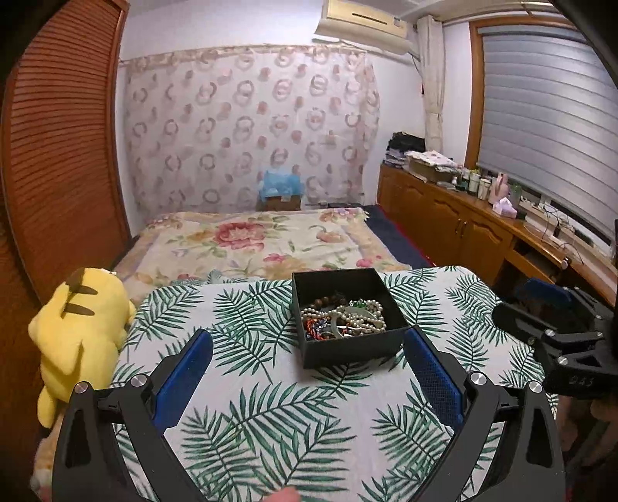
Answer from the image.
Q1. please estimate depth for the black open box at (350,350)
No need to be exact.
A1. 26 cm

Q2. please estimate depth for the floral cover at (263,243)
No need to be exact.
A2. 111 cm

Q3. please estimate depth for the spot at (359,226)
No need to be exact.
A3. 133 cm

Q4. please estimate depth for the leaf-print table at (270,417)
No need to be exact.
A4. 21 cm

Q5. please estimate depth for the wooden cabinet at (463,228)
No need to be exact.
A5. 129 cm

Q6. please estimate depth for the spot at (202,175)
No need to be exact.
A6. 181 cm

